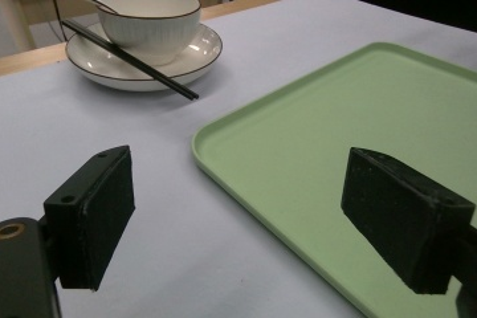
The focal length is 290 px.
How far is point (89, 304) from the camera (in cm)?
16.3
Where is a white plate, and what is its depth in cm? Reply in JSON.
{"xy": [134, 80], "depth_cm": 28.1}
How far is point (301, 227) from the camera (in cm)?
20.0
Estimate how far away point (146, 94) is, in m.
0.32
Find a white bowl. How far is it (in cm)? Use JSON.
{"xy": [150, 27], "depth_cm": 28.9}
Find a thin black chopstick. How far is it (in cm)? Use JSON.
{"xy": [72, 24], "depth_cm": 33.3}
